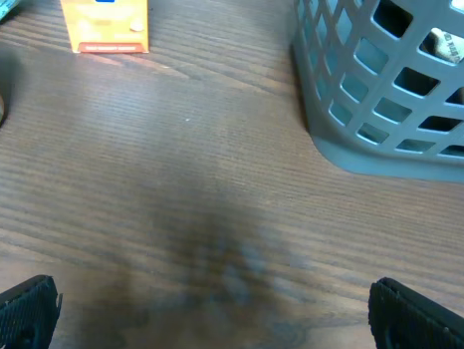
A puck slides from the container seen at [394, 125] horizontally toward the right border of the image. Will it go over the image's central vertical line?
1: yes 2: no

2

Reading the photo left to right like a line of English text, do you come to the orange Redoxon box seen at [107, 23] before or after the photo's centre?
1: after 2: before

2

